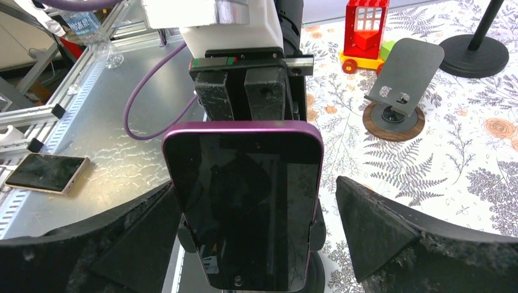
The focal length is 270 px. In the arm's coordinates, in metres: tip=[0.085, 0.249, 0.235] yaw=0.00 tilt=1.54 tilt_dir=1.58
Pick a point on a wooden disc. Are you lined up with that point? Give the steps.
Wooden disc: pixel (383, 134)
Spot straight below the gripper: (300, 275)
Error right in the picture ≈ 0.149 m
Error up in the picture ≈ 0.198 m
Picture right, in the arm's axes = (cos(yaw), sin(yaw)) = (cos(0.00), sin(0.00)) = (1.000, 0.000)
Picture up, in the arm's axes = (-sin(yaw), cos(yaw)) = (0.000, 1.000)
Move = error right × picture right + error up × picture up = 0.149 × (1.000, 0.000) + 0.198 × (0.000, 1.000) = (0.149, 0.198) m
New position = tip + move = (0.085, 0.249) + (0.149, 0.198) = (0.234, 0.447) m
Length of the move = √(0.149² + 0.198²) = 0.248 m
Lined up (within 0.02 m)? 0.248 ≥ 0.02, so no
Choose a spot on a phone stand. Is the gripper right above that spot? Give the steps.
Phone stand: pixel (389, 97)
Spot straight below the gripper: (300, 275)
Error right in the picture ≈ 0.155 m
Error up in the picture ≈ 0.218 m
Picture right, in the arm's axes = (cos(yaw), sin(yaw)) = (cos(0.00), sin(0.00)) = (1.000, 0.000)
Picture up, in the arm's axes = (-sin(yaw), cos(yaw)) = (0.000, 1.000)
Move = error right × picture right + error up × picture up = 0.155 × (1.000, 0.000) + 0.218 × (0.000, 1.000) = (0.155, 0.218) m
New position = tip + move = (0.085, 0.249) + (0.155, 0.218) = (0.240, 0.467) m
Length of the move = √(0.155² + 0.218²) = 0.267 m
Lined up (within 0.02 m)? 0.267 ≥ 0.02, so no
